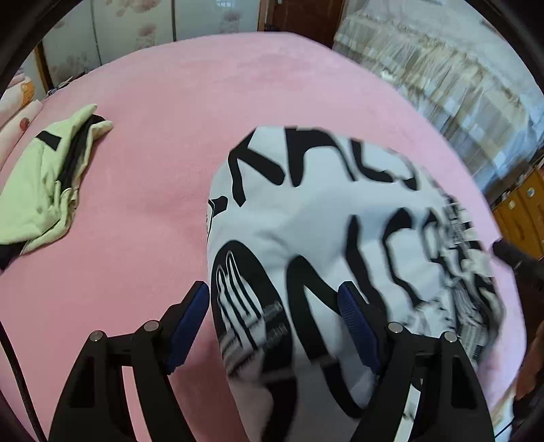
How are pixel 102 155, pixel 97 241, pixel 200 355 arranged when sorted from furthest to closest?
pixel 102 155 > pixel 97 241 > pixel 200 355

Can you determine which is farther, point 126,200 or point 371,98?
point 371,98

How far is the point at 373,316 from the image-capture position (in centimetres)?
7.8

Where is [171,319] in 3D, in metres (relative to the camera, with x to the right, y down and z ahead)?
(-0.043, 0.038, 0.077)

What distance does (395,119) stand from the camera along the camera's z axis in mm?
354

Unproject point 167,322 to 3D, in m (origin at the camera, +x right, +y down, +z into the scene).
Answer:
(-0.044, 0.039, 0.075)

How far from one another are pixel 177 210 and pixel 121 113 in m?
0.36

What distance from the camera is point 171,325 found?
73 mm

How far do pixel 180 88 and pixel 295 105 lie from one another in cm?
27.9

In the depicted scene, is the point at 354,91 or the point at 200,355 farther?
the point at 354,91

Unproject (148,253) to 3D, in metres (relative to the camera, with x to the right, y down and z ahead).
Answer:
(-0.124, 0.024, 0.187)

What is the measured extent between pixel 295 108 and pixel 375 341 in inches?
14.53

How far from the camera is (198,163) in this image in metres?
0.25

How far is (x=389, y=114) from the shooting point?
361 millimetres

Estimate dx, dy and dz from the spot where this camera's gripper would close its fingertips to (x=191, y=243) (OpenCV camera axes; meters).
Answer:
(-0.078, -0.021, 0.064)

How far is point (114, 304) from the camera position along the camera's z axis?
0.16m

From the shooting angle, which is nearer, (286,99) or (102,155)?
(102,155)

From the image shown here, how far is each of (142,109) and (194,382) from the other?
485 millimetres

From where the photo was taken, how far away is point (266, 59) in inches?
19.22

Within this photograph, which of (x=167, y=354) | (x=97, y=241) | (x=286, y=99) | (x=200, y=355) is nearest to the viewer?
(x=167, y=354)

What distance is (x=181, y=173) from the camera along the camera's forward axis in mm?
242

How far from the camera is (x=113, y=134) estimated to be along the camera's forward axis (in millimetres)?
292

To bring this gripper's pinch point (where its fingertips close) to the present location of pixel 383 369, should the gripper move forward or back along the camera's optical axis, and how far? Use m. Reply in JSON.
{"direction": "back", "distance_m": 0.076}

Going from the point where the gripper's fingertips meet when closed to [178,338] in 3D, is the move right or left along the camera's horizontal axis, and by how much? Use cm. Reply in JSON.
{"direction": "left", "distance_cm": 3.8}

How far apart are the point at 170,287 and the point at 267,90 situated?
1.313ft

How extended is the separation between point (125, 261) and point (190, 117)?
26.4cm

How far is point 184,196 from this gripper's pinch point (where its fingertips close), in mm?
153
